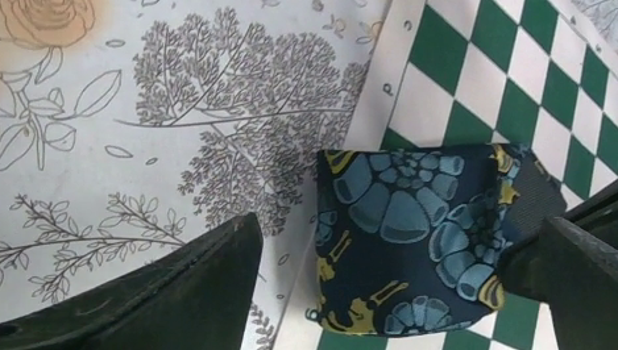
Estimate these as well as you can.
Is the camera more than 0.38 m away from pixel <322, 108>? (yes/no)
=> no
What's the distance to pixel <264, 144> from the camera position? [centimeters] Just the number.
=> 23.3
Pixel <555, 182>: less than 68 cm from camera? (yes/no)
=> yes
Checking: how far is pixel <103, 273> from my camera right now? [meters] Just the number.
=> 0.199
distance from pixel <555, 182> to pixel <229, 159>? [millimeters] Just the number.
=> 223
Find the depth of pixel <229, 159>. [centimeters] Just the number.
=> 22.5
